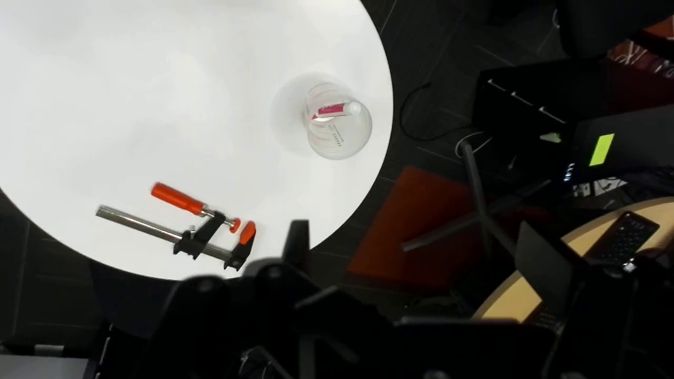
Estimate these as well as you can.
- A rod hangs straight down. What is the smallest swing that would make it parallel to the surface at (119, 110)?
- roughly 90 deg
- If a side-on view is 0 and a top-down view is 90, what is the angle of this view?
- roughly 55 deg
